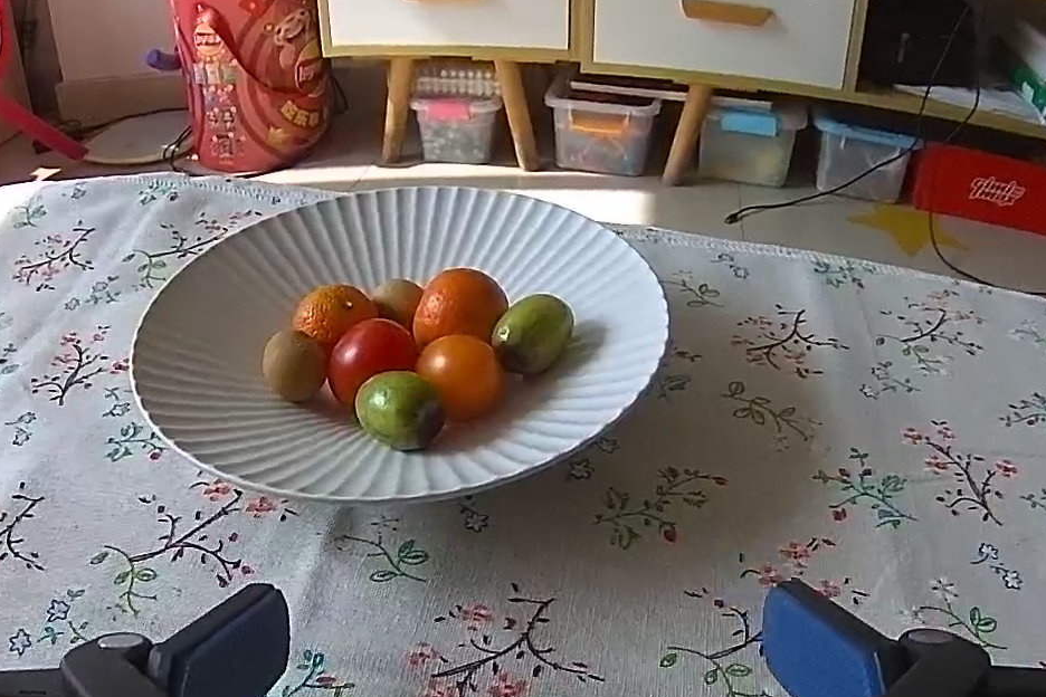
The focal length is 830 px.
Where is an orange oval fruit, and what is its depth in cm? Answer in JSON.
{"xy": [460, 303], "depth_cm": 31.7}
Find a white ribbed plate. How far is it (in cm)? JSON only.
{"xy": [206, 328], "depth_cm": 32.7}
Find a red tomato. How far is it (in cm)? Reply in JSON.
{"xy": [373, 349], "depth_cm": 30.2}
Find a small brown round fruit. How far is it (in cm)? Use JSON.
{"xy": [293, 359], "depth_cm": 30.6}
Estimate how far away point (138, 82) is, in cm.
147.7
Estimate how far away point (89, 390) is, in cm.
33.9
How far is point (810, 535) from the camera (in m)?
0.283
